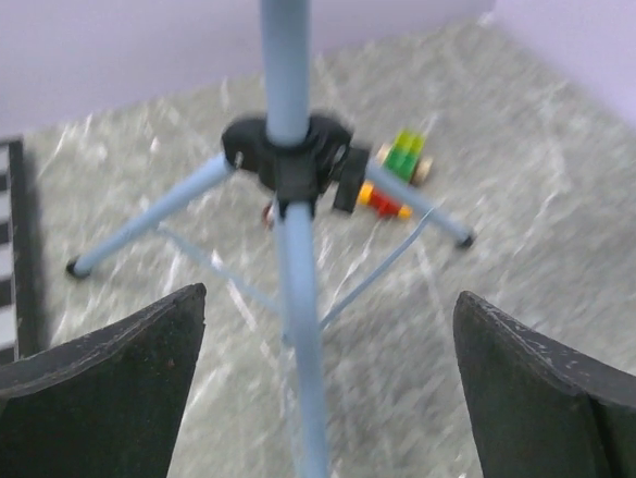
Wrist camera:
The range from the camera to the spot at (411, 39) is 758 mm.
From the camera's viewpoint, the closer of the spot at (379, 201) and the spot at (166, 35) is the spot at (379, 201).
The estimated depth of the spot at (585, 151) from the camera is 608 mm.
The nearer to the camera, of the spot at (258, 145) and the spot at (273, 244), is the spot at (258, 145).
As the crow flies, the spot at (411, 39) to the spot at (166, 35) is 384 mm.
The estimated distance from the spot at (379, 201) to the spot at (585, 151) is 318 mm.
